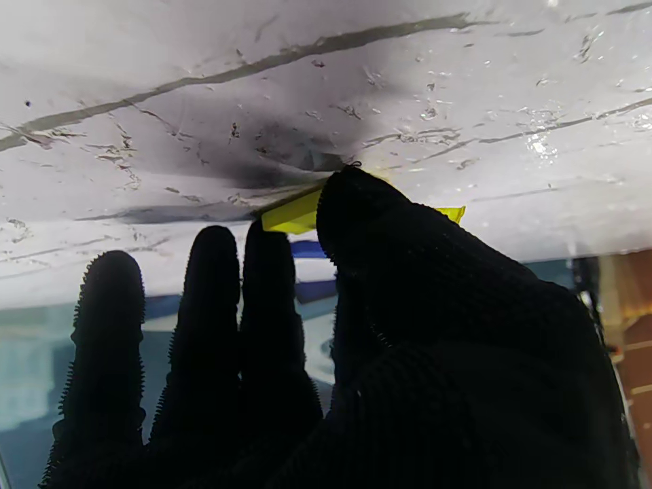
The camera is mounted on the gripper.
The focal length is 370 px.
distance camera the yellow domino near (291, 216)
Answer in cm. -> 10.4 centimetres
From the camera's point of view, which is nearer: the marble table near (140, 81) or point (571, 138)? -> The marble table near (140, 81)
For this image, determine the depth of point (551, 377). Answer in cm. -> 4.8 centimetres
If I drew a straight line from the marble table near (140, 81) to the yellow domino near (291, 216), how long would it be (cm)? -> 5.7 centimetres
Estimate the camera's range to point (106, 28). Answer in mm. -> 44 millimetres
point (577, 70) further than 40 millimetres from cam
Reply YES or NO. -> YES
